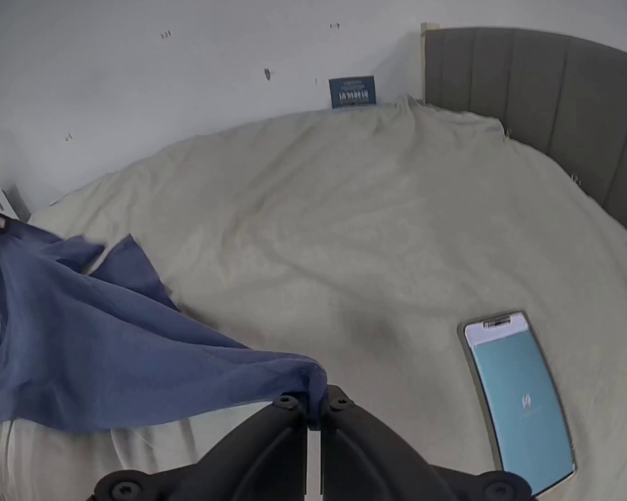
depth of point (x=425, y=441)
Maybe 143 millimetres.
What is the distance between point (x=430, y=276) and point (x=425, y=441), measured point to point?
I'd say 158 millimetres.
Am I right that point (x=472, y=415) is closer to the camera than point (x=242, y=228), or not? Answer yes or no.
yes
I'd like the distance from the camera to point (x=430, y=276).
Close to 248 millimetres.
